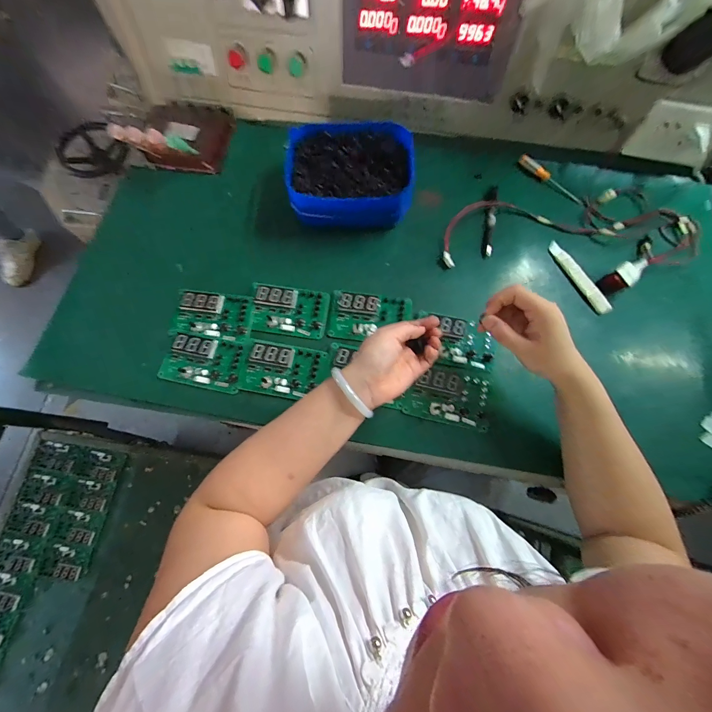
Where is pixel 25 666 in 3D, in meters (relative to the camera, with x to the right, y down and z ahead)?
(-0.767, 0.722, 0.736)

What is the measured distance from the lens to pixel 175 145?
506 millimetres

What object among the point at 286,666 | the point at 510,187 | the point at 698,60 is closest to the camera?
the point at 286,666

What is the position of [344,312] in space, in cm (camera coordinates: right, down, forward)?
(-1.8, -6.7, 48.4)

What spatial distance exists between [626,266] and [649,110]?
229mm

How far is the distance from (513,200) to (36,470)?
1.35m

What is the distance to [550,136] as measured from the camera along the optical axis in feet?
1.77

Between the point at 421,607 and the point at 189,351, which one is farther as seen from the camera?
the point at 189,351

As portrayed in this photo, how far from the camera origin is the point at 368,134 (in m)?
0.52

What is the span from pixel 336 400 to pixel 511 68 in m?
0.57

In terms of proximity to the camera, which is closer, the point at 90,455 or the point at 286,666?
the point at 286,666

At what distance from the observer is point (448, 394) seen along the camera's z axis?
0.45m

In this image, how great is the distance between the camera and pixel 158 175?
1.884ft

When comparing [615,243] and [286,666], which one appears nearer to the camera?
[286,666]

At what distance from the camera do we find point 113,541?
31.97 inches

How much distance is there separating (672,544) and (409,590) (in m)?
0.32

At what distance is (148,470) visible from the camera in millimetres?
862

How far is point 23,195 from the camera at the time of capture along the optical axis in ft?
4.20

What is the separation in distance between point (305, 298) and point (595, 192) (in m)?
0.53

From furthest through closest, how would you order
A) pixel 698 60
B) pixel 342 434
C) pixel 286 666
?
pixel 698 60, pixel 342 434, pixel 286 666

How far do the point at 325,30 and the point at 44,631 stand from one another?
1.37 m

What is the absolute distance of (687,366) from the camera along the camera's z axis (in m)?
0.50

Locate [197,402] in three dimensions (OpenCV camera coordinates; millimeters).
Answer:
(-231, 68, 461)
